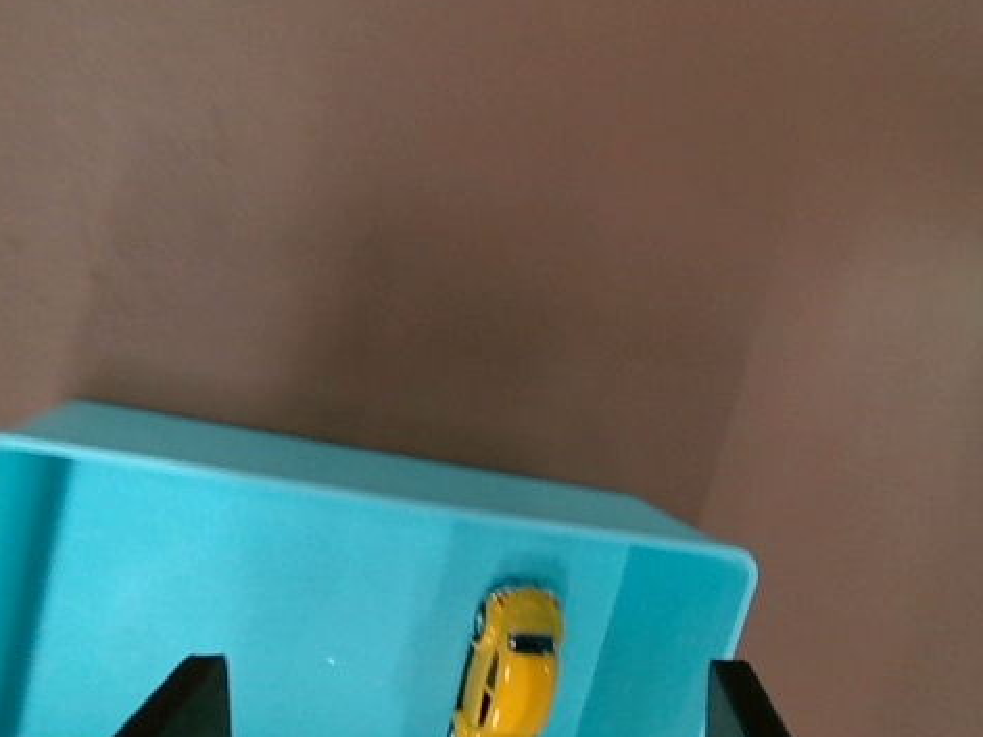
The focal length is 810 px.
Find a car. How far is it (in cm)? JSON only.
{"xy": [508, 683], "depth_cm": 41.0}
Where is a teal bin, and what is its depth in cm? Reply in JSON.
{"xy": [113, 541], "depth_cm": 36.5}
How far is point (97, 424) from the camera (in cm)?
31.3
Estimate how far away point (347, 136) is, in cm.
37.2
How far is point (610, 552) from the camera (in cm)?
44.6
